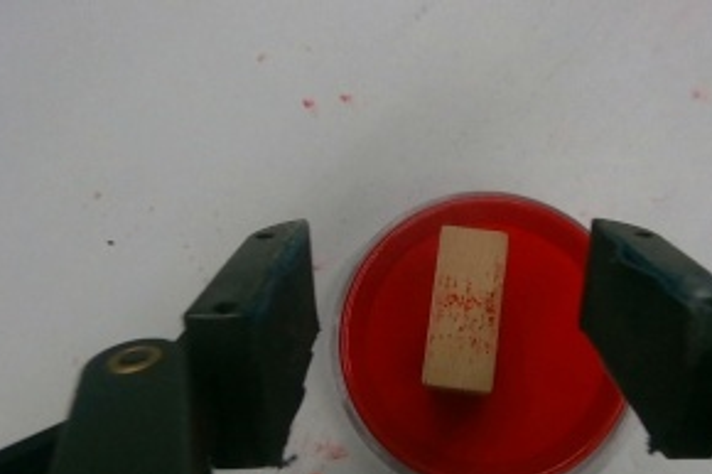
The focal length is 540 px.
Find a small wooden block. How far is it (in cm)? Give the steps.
Position in the image: (467, 305)
Opposite edges: (456, 389), (474, 230)
Size in pixels = √((474 - 456)² + (389 - 230)²) = 160 px
Actual size ≈ 3.5 cm
Depth = focal length × actual size / size in pixels = 540 × 3.5 / 160 = 11.8 cm
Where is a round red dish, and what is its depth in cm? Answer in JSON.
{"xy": [546, 359], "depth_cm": 13.5}
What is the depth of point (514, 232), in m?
0.143
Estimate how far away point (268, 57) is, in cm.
17.2
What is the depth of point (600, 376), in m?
0.134
